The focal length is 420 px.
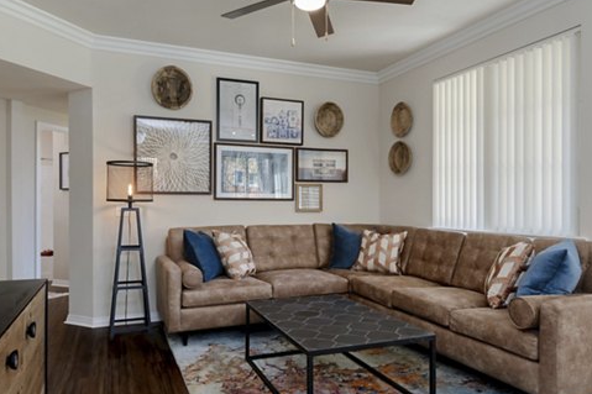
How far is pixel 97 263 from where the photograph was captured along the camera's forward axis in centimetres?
390

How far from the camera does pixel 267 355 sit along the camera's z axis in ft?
9.75

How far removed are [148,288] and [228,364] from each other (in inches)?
58.7

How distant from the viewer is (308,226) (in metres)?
4.58

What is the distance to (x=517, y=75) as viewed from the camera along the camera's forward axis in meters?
3.50

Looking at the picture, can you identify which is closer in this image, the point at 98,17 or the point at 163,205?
the point at 98,17

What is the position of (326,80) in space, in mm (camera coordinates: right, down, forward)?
(352, -1332, 4969)

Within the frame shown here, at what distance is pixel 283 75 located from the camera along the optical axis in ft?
15.6

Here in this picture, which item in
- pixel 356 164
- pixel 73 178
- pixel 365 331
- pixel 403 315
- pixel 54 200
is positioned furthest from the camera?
pixel 54 200

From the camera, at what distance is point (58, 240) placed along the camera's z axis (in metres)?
6.08

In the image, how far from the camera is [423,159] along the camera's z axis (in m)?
4.52

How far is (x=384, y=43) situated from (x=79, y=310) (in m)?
3.90

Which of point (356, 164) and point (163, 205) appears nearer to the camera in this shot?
point (163, 205)

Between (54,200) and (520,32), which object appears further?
(54,200)

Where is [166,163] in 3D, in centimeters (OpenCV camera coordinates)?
(-128, -33, 417)

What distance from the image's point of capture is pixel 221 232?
4.00 metres

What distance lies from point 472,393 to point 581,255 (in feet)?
3.64

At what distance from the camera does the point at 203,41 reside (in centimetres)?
409

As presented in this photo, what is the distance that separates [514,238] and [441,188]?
118 centimetres

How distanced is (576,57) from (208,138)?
3150 millimetres

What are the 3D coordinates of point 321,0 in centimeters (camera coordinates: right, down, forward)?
(14, -111, 246)

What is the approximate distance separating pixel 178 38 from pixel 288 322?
9.54ft

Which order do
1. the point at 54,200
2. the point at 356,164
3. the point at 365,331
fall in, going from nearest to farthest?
the point at 365,331
the point at 356,164
the point at 54,200
